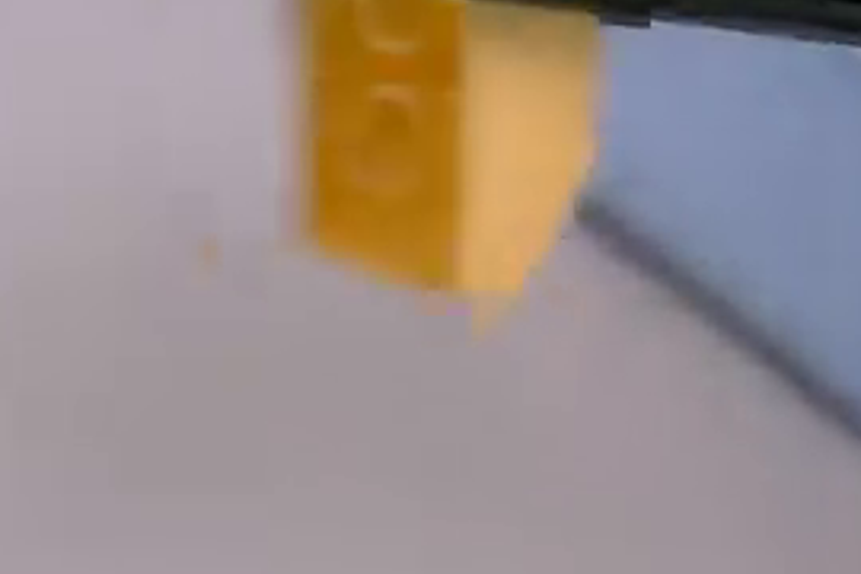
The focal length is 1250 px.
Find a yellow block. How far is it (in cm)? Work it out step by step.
Location: (412, 106)
Edges: (300, 79), (599, 57)
Size in pixels = √((599 − 300)² + (79 − 57)²) = 300 px
Physical size ≈ 3.7 cm
Distance = focal length × physical size / size in pixels = 1250 × 3.7 / 300 = 15.4 cm
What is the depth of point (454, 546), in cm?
36.8
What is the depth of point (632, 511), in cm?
40.9
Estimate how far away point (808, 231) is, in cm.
53.4
